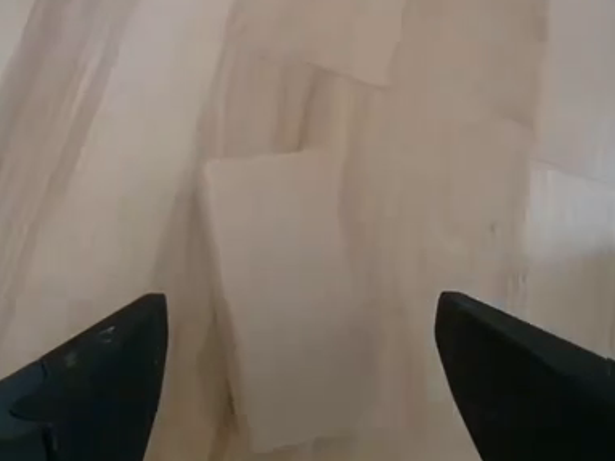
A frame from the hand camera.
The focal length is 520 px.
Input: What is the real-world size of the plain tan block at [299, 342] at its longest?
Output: 6.3 centimetres.
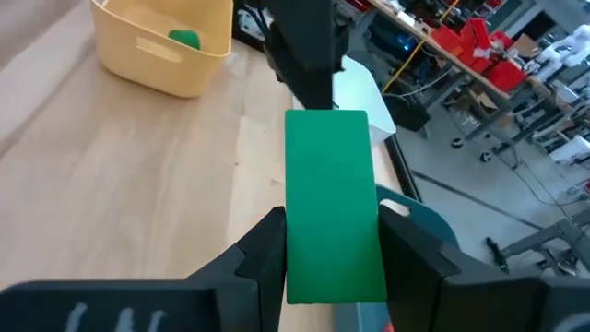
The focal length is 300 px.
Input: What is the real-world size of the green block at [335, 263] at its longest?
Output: 6.1 centimetres.
